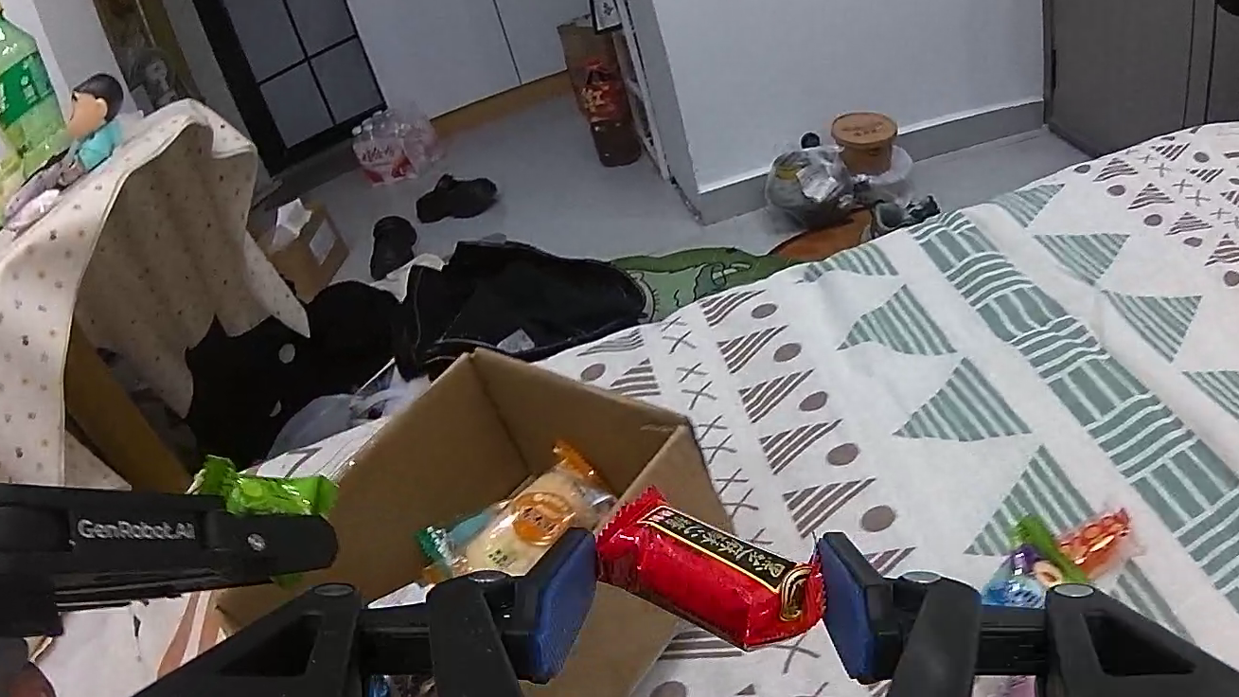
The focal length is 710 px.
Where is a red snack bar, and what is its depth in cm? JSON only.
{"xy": [757, 598], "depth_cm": 12.2}
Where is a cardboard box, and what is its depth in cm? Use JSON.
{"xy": [488, 427], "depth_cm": 39.8}
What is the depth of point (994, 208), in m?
0.523
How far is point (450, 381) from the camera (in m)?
0.369
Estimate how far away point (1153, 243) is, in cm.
45.1
